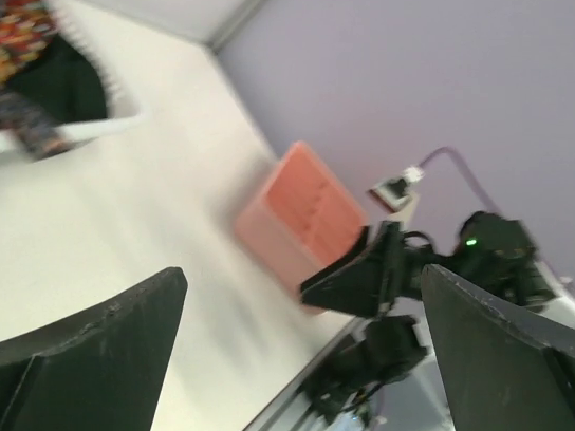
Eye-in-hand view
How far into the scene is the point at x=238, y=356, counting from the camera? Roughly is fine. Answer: Roughly 52 cm
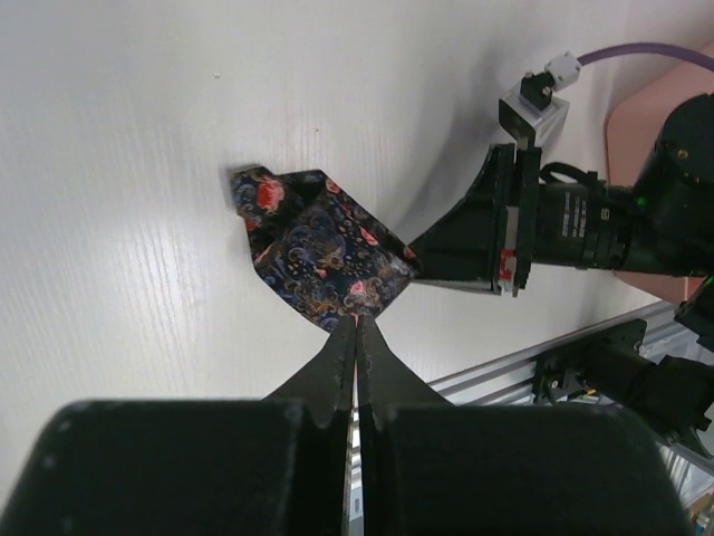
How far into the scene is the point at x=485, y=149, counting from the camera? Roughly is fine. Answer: Roughly 35 cm
